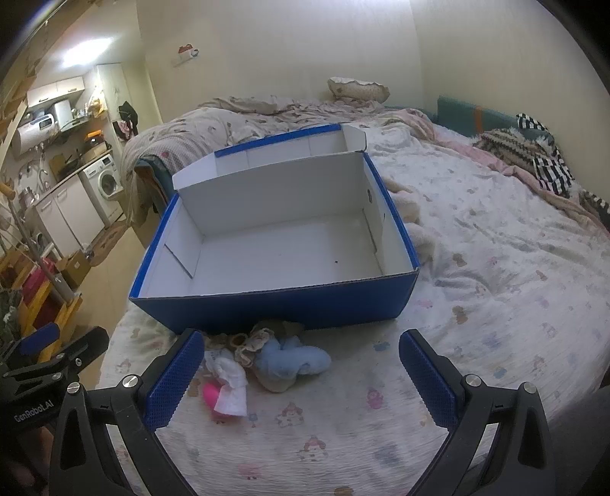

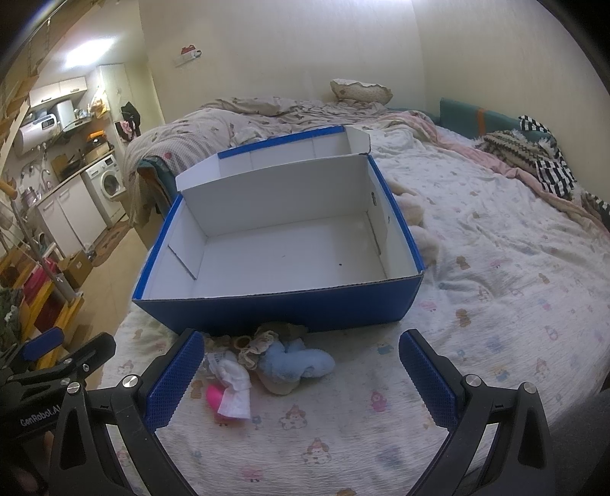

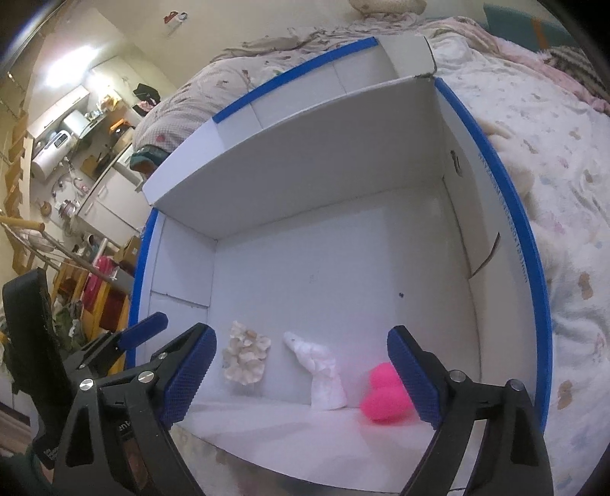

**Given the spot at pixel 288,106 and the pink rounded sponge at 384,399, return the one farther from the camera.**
The spot at pixel 288,106.

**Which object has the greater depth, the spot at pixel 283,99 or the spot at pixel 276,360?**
The spot at pixel 283,99.

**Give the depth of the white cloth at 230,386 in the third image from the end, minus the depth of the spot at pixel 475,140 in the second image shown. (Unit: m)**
-0.612 m.

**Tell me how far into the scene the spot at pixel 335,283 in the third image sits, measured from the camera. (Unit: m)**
~0.229 m.

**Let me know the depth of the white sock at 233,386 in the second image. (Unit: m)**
~0.210 m.

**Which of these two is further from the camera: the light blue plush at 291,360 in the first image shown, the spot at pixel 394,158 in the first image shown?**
The spot at pixel 394,158 in the first image shown.

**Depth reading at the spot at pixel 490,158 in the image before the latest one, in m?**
~0.653 m.

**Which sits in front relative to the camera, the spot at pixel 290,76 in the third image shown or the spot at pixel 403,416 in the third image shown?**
The spot at pixel 403,416 in the third image shown.

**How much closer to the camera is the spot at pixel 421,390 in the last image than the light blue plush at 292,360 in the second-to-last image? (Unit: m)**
0.153 m.

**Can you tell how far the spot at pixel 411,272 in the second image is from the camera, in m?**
~0.221 m.

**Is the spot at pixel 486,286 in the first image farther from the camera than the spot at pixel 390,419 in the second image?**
Yes.

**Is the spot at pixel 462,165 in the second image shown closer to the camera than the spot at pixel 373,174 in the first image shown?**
No.

